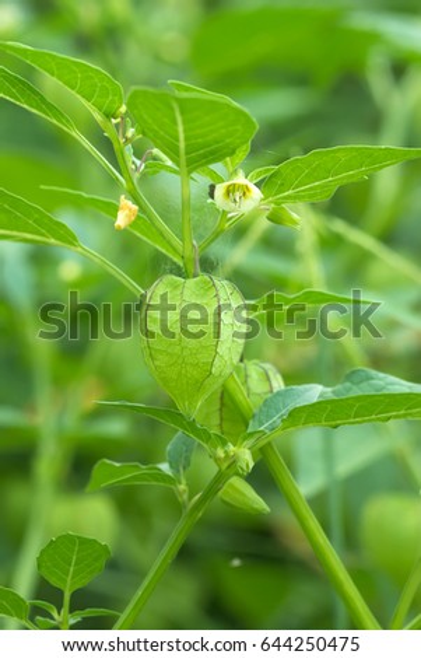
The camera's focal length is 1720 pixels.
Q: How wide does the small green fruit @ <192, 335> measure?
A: Around 23 mm.
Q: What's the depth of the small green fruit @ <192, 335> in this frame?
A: Around 379 mm.
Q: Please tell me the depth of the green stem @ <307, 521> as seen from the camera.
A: Around 400 mm.
